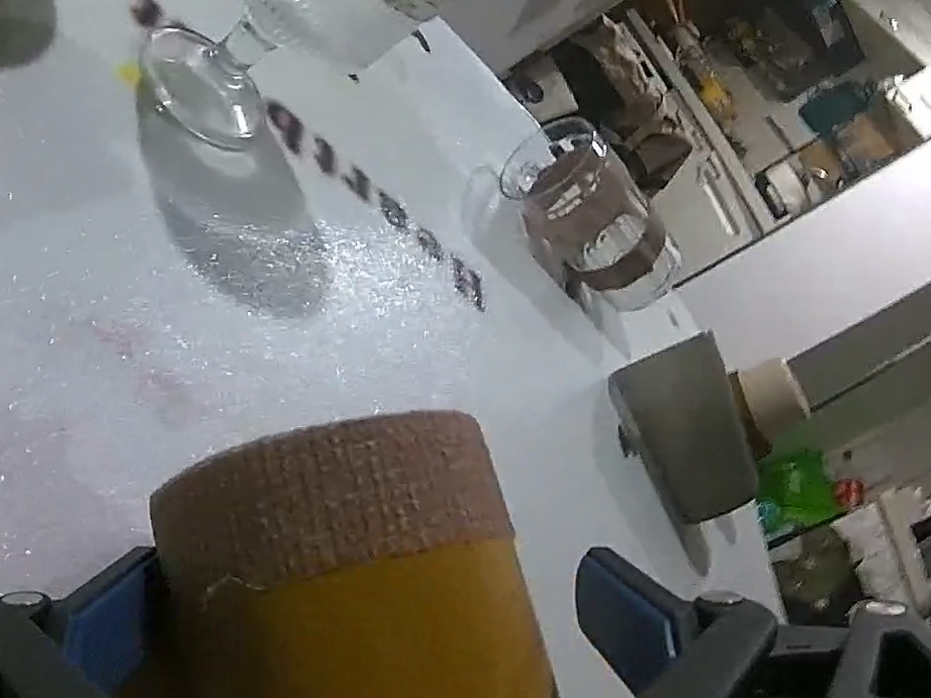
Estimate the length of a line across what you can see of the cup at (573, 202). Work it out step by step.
Physical size: about 14.3 cm
Edge pixels: (530, 136), (643, 306)
Apparent size = sqrt((643 - 530)^2 + (306 - 136)^2) = 204 px
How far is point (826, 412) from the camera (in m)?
1.831
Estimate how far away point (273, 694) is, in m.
0.106
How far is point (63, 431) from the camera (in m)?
0.154
